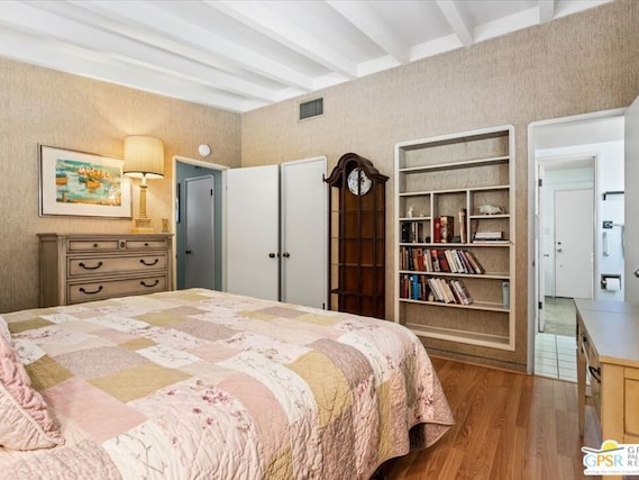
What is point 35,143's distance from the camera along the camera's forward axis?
10.5ft

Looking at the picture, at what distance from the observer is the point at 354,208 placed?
3.66 meters

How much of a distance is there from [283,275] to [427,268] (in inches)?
65.5

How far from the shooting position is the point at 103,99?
3.61 meters

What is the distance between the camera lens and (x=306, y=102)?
13.9 ft

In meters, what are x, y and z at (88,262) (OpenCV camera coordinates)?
(-1.93, 0.19, 3.06)

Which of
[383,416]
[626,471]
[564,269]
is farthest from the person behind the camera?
[564,269]

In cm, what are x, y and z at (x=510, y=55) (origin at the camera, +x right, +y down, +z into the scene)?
(156, -150, 293)

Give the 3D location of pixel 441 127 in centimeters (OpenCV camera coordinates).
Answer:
(112, -102, 330)

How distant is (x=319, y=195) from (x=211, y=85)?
163 cm

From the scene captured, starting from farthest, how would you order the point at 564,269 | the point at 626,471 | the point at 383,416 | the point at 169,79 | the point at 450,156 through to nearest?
the point at 564,269 → the point at 169,79 → the point at 450,156 → the point at 383,416 → the point at 626,471

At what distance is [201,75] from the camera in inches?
148

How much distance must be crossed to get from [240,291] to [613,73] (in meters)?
4.05

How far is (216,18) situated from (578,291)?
6.98 metres

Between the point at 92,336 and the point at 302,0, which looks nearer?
the point at 92,336

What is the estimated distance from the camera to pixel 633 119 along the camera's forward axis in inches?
86.9

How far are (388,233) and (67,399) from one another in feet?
9.88

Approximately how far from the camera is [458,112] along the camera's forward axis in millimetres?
3205

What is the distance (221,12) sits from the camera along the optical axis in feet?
9.14

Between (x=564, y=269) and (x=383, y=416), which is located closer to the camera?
(x=383, y=416)

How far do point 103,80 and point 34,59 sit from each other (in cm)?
55

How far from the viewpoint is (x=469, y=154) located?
10.7 feet

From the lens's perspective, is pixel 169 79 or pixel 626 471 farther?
pixel 169 79
